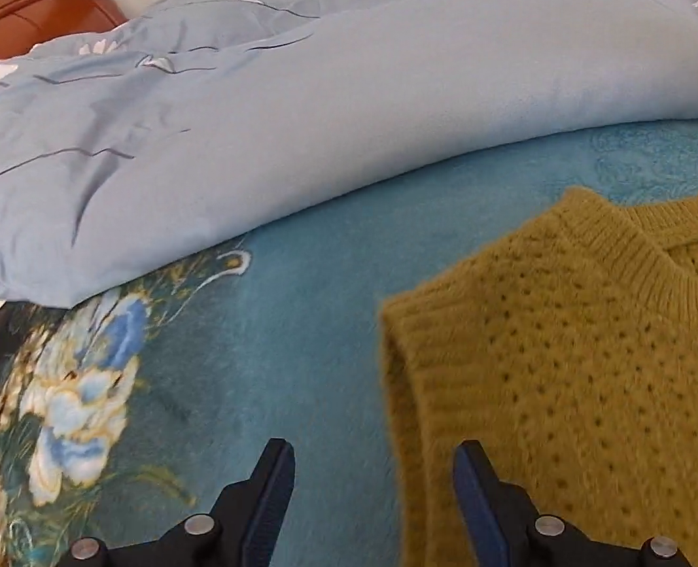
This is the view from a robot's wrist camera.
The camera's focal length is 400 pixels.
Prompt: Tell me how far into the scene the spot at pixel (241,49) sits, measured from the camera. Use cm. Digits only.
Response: 45

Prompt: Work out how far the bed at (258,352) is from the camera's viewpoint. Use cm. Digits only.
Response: 22

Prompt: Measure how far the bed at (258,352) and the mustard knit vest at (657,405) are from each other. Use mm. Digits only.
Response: 194

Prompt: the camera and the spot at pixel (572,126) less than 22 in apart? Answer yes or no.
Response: Yes

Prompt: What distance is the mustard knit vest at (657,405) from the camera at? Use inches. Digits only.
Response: 4

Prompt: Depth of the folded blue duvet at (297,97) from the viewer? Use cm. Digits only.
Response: 29

